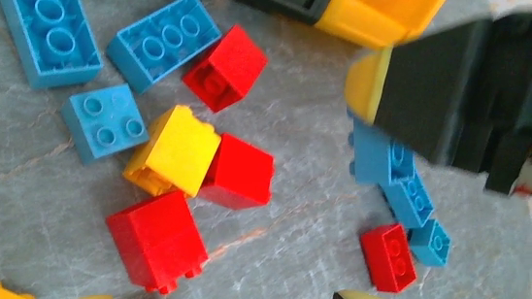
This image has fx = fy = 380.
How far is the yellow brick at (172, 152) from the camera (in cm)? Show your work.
Actual span ≈ 3.3 cm
Opposite edges: (150, 139), (206, 172)
Apparent span = √((206 - 150)² + (172 - 139)²) = 65 px
Depth = focal length · actual span / apparent span = 380 · 3.3 / 65 = 19.3 cm
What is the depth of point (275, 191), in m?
0.271
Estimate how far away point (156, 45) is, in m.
0.212
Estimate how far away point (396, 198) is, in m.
0.334
